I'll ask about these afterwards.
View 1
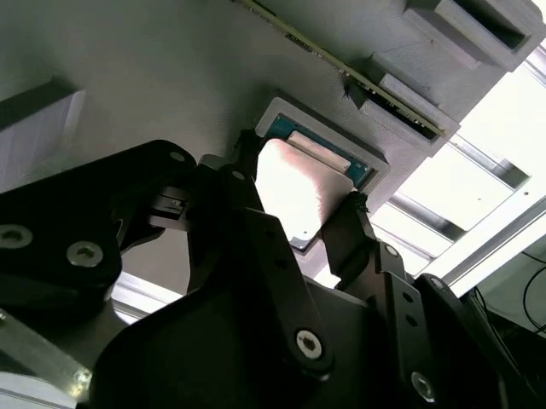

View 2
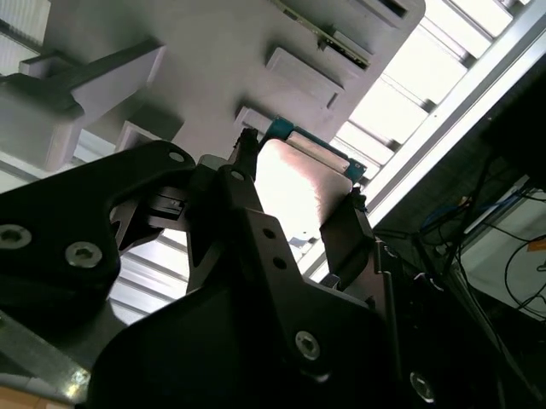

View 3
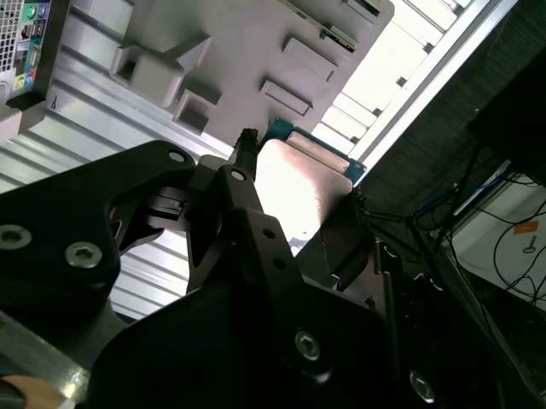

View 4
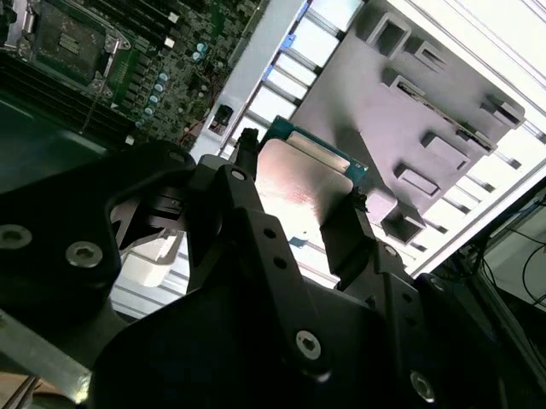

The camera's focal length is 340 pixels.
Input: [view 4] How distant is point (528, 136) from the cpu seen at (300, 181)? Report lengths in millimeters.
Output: I get 389 millimeters.
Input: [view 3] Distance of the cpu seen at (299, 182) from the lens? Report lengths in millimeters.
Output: 140 millimeters from the camera.
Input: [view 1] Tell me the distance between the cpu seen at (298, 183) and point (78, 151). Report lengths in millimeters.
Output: 103 millimeters or so.
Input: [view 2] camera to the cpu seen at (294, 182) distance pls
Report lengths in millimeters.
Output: About 148 millimeters from the camera.
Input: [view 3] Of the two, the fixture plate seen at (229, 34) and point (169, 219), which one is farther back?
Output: The fixture plate seen at (229, 34) is the more distant one.
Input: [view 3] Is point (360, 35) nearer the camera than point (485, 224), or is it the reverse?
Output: It's point (360, 35).
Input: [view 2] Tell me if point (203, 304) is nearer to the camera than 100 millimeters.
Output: Yes.
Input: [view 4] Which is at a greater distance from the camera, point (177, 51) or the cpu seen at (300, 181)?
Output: Point (177, 51) is farther.
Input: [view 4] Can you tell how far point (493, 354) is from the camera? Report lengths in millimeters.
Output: Around 86 millimeters.
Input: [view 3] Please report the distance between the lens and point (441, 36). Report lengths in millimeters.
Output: Roughly 337 millimeters.
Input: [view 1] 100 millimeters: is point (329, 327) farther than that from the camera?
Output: No.
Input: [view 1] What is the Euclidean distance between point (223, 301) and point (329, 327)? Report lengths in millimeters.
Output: approx 25 millimeters
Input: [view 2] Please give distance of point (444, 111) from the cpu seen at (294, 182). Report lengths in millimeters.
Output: Best guess: 183 millimeters.
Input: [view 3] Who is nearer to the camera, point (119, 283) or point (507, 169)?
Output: Point (119, 283) is closer to the camera.
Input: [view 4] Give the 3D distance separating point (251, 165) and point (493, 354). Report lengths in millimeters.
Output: 91 millimeters
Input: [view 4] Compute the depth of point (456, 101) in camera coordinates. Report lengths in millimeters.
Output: Maybe 366 millimeters.
